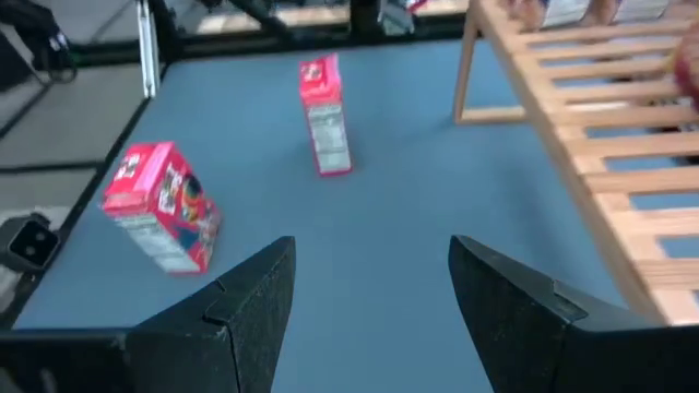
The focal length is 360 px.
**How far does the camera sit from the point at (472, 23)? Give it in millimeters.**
Around 386 mm.

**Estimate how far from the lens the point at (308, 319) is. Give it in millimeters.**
The point at (308, 319) sits about 331 mm away.

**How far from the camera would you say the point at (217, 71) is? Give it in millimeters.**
Roughly 629 mm.

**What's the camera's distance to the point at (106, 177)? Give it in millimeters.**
475 mm from the camera.

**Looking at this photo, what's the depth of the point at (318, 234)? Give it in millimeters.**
Close to 390 mm.

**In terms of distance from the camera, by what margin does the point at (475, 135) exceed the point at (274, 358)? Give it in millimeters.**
Approximately 381 mm.

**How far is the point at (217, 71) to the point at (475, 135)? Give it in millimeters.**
Roughly 452 mm in a straight line.

